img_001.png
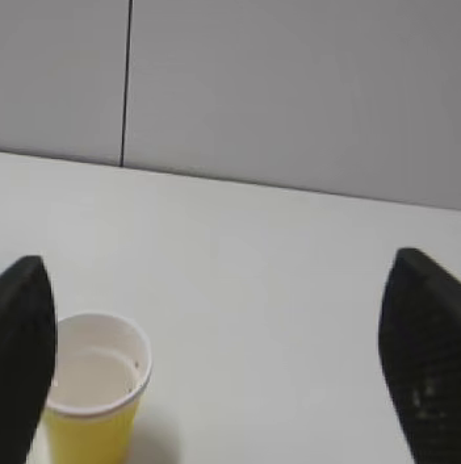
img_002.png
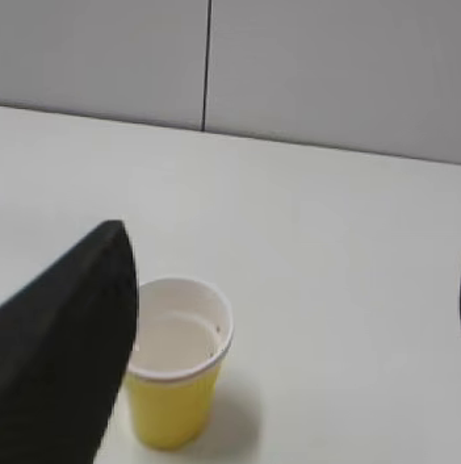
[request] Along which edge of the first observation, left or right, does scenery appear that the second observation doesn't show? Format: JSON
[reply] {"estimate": "right"}
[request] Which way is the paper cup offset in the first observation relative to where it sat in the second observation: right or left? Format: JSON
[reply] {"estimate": "left"}
